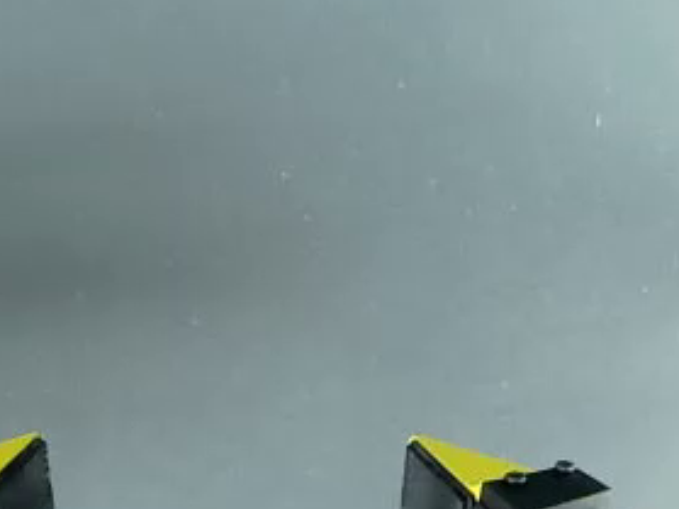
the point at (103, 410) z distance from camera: 29.0 centimeters.
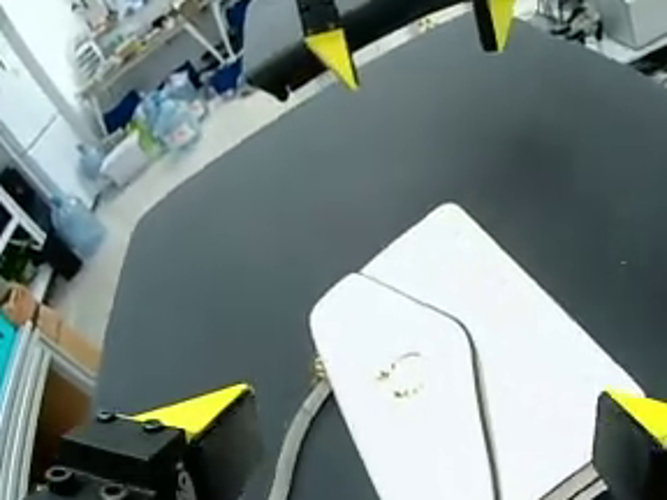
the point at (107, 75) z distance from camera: 425.3 centimeters.
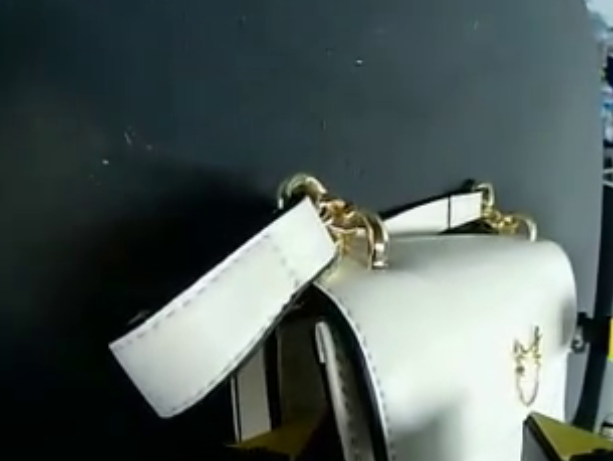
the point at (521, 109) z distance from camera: 28.1 centimeters.
